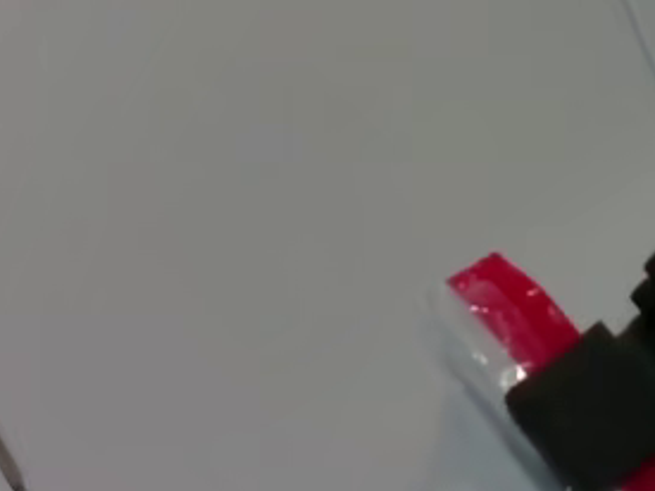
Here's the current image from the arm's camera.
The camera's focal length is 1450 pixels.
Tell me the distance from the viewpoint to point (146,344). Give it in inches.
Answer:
Looks like 17.2 inches.
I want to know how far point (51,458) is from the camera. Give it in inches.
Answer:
I'd say 16.1 inches.
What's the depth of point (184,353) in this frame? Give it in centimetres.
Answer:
Somewhere near 44.5 centimetres.
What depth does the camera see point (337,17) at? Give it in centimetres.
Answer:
50.9 centimetres from the camera.
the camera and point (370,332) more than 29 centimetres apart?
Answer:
Yep.
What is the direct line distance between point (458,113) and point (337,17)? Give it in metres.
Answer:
They're about 0.066 metres apart.
